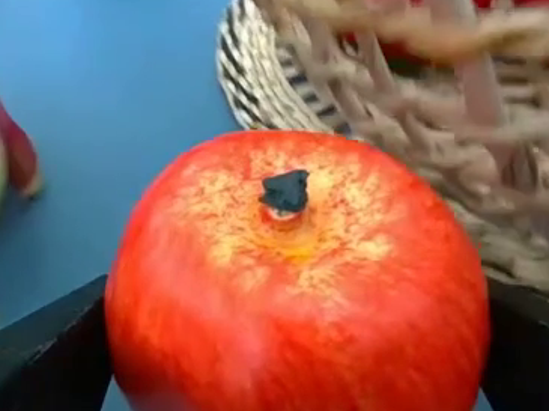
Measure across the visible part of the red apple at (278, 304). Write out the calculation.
Real span ≈ 6.7 cm
Edges: (106, 304), (486, 304)
Apparent span = 486 − 106 = 380 px
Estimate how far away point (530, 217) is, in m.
0.113
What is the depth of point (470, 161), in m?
0.114
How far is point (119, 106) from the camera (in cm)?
24.2
